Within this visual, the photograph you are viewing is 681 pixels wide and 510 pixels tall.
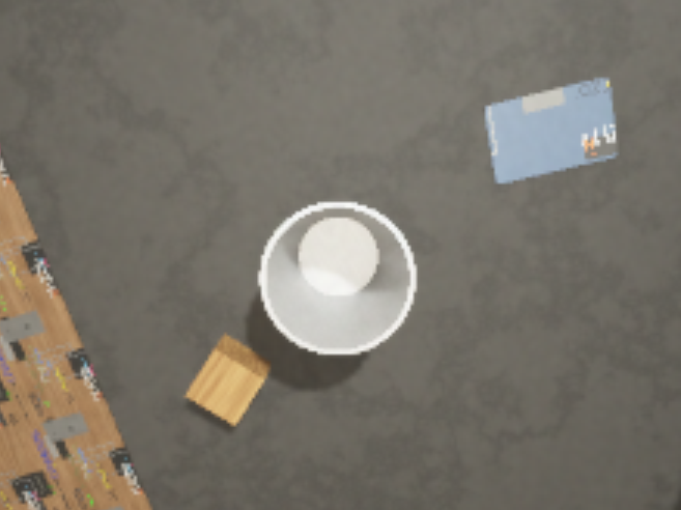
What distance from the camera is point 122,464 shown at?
1.469m

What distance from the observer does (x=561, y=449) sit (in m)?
0.495

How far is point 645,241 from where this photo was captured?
473mm

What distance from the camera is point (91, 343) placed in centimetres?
48.3

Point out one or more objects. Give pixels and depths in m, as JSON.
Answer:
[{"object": "card", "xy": [551, 132], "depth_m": 0.462}, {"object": "cup", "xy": [337, 278], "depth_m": 0.472}, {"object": "cube", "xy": [228, 380], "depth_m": 0.444}]

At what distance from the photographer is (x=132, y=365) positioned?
0.485 metres
